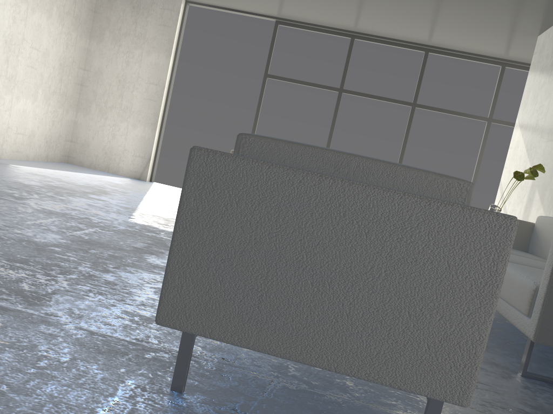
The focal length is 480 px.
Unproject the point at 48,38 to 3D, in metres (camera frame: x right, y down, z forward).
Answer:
(-2.72, -2.02, 5.73)

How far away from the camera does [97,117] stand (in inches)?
259

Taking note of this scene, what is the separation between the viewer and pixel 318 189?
42.3 inches

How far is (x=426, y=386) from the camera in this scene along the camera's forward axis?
3.50 feet

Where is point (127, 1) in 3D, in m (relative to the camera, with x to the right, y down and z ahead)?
(-2.00, -2.77, 6.44)

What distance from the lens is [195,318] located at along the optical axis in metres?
1.13

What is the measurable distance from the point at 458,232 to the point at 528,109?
4429 millimetres

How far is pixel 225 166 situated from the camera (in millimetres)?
1098

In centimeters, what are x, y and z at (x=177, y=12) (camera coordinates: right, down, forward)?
(-131, -258, 635)

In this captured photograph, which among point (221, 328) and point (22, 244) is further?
point (22, 244)

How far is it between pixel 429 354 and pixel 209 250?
0.55 m

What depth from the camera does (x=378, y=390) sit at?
1435 millimetres

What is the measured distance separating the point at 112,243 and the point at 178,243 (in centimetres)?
155

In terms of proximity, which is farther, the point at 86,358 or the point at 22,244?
the point at 22,244

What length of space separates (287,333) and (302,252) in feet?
0.64

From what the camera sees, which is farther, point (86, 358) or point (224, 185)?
point (86, 358)

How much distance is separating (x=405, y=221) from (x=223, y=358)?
0.71 m

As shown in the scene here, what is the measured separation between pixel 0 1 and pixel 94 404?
5.19m

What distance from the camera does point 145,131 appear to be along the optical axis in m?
6.50

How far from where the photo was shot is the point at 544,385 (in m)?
1.80

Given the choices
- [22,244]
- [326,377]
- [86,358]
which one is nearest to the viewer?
[86,358]

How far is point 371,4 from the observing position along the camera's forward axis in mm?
5122

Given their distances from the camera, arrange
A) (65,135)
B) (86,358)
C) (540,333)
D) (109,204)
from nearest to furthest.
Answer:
(86,358), (540,333), (109,204), (65,135)
